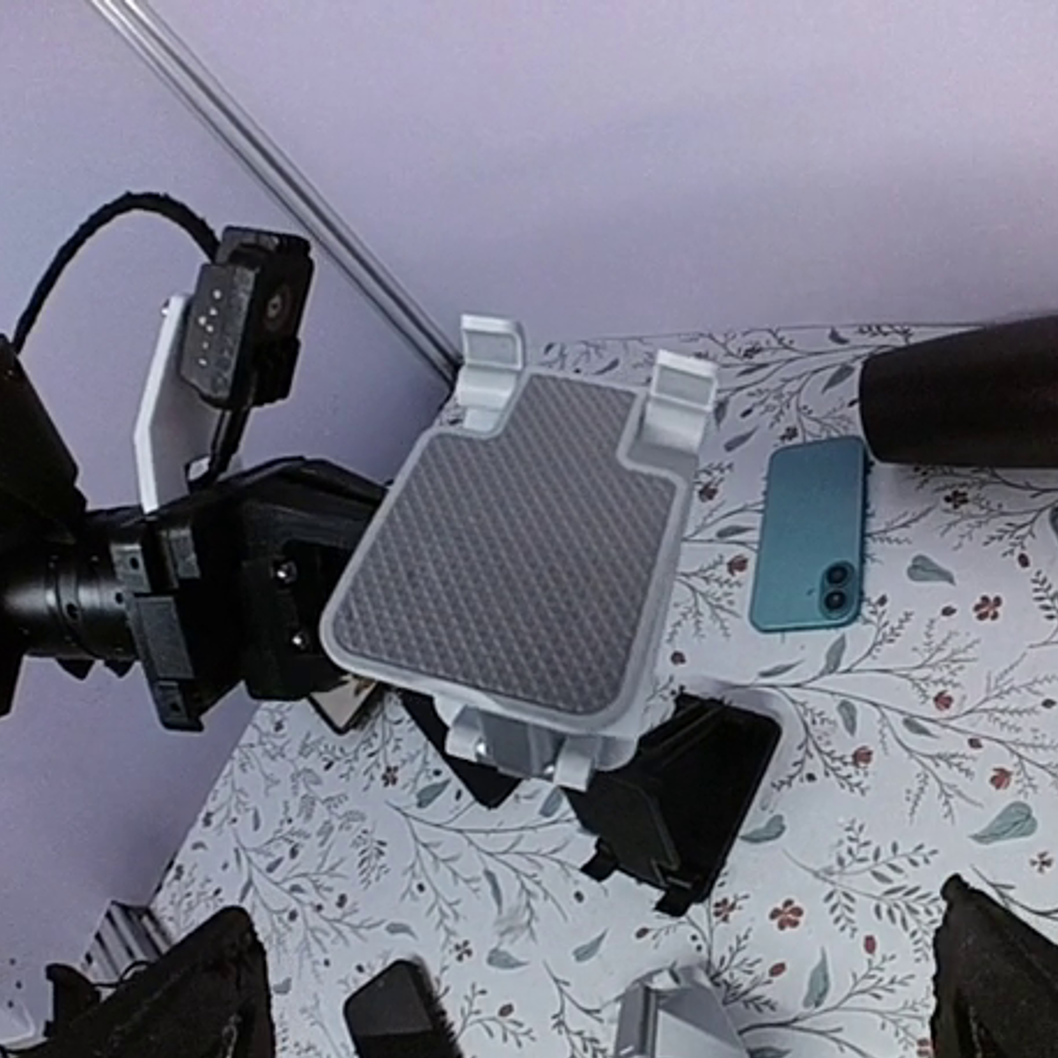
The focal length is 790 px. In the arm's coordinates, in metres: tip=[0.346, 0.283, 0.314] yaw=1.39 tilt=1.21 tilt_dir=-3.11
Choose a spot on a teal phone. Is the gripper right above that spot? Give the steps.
Teal phone: pixel (806, 579)
Spot straight below the gripper: (931, 1038)
Error right in the image ~ -0.018 m
Error up in the image ~ 0.277 m
Image right, in the arm's axes = (cos(yaw), sin(yaw)) = (cos(1.39), sin(1.39)) = (0.180, 0.984)
Image up, in the arm's axes = (-sin(yaw), cos(yaw)) = (-0.984, 0.180)
Move = error right * image right + error up * image up = -0.018 * (0.180, 0.984) + 0.277 * (-0.984, 0.180) = (-0.276, 0.032) m
Target = tip + move = (0.346, 0.283) + (-0.276, 0.032) = (0.070, 0.315) m
Length of the move = sqrt((-0.276)**2 + 0.032**2) = 0.278 m
Lined up (within 0.02 m)? 0.278 >= 0.02, so no
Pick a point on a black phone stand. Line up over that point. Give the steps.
Black phone stand: pixel (637, 799)
Spot straight below the gripper: (931, 1038)
Error right in the image ~ -0.101 m
Error up in the image ~ 0.123 m
Image right, in the arm's axes = (cos(yaw), sin(yaw)) = (cos(1.39), sin(1.39)) = (0.180, 0.984)
Image up, in the arm's axes = (-sin(yaw), cos(yaw)) = (-0.984, 0.180)
Move = error right * image right + error up * image up = -0.101 * (0.180, 0.984) + 0.123 * (-0.984, 0.180) = (-0.139, -0.077) m
Target = tip + move = (0.346, 0.283) + (-0.139, -0.077) = (0.207, 0.206) m
Length of the move = sqrt((-0.139)**2 + (-0.077)**2) = 0.159 m
Lined up before moving (within 0.02 m)? 0.159 >= 0.02, so no
